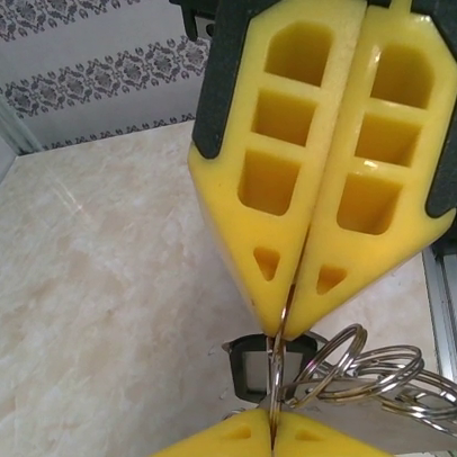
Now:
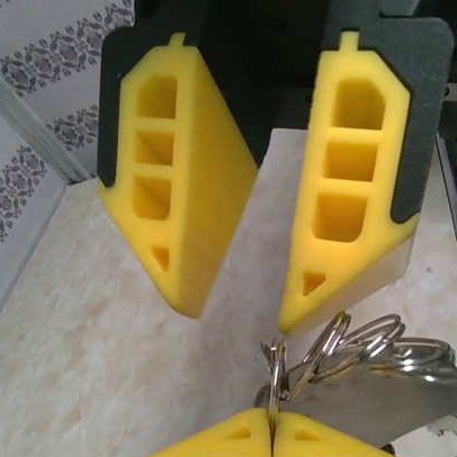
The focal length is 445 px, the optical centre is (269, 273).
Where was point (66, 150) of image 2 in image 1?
[18, 117]
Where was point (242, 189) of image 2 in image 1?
moved
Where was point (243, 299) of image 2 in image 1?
[200, 291]
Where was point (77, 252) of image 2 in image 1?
[22, 228]
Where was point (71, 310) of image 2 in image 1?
[12, 289]
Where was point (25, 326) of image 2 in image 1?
out of view
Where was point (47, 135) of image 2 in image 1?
out of view
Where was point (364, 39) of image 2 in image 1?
moved
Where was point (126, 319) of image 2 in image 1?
[73, 303]
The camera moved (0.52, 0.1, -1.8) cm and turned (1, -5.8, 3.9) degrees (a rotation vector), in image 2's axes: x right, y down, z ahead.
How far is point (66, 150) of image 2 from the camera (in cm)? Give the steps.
In image 1: (18, 117)
Lens distortion: small
Corrected for the turn = (18, 117) rotated by (-1, 5.8, -3.9) degrees = (66, 148)
Disparity in y = 148 - 150 = -2 px, too small to triangulate
Estimated depth ≈ 93.2 cm
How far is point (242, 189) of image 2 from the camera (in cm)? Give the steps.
In image 1: it moved, so can't triangulate
Estimated depth ≈ 14.0 cm
